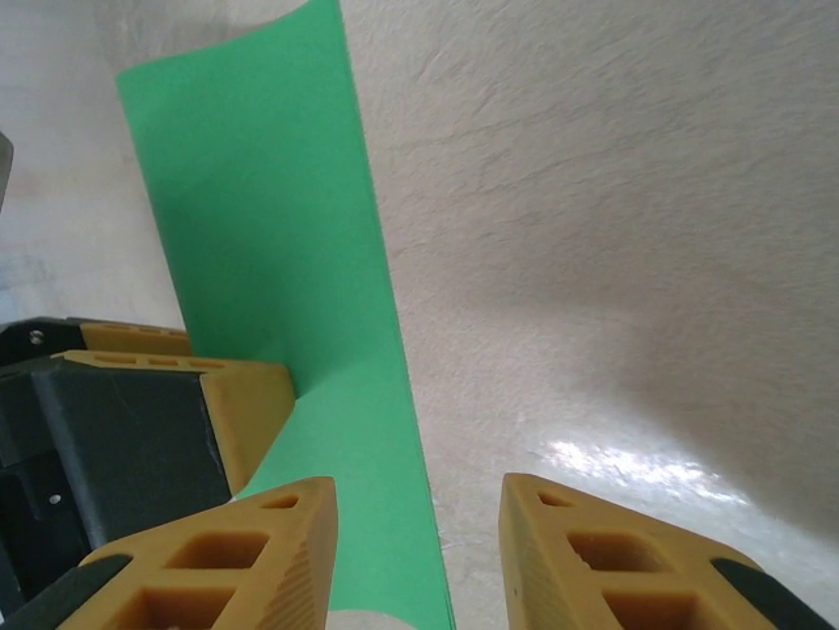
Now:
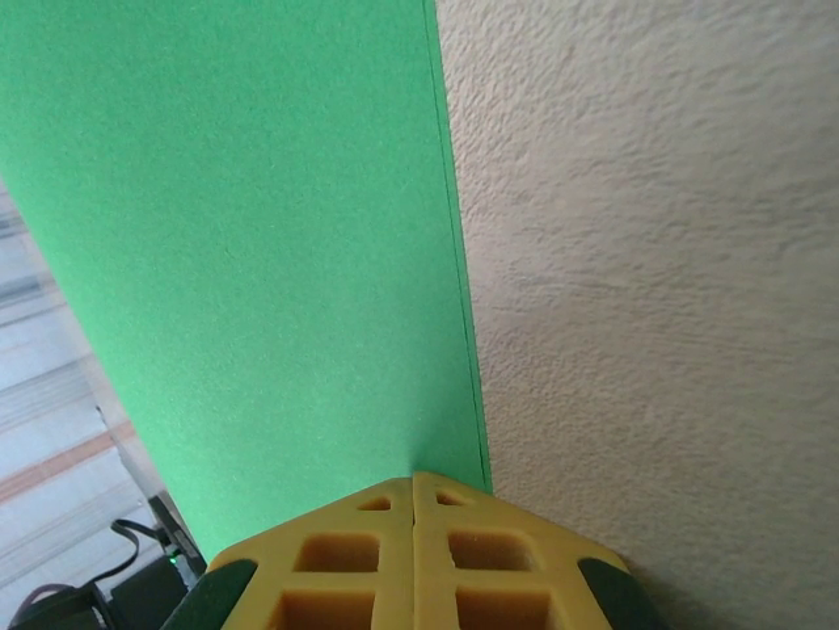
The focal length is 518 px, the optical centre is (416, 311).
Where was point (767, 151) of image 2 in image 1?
[446, 181]
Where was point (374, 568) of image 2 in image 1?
on the gripper
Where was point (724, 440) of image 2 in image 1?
[469, 292]
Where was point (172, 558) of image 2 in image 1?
out of view
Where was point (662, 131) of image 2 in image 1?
[421, 181]
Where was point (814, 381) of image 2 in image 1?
[480, 254]
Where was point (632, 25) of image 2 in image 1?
[406, 151]
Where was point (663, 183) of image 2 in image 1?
[426, 198]
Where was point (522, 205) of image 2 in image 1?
[389, 221]
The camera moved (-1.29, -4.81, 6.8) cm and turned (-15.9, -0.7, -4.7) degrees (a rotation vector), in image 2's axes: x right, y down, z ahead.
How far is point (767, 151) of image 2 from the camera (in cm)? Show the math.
Same point in image 1: (446, 181)
Lens distortion: small
Corrected for the turn = (446, 181) rotated by (15.9, 0.7, 4.7) degrees = (475, 16)
Disparity in x = 475 - 767 = -292 px
Pixels from centre = 475 - 416 = 59 px
Depth = (focal length × move right - pixels from centre × move ahead) / disparity = (518 × (-1.29) - 59 × 6.8) / (-292) = (-668.22 - 401.2) / (-292) = -1069.42 / (-292) = 3.7 cm
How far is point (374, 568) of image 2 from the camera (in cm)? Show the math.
Same point in image 1: it moves with the camera, so can't triangulate
Estimated depth ≈ 7.1 cm
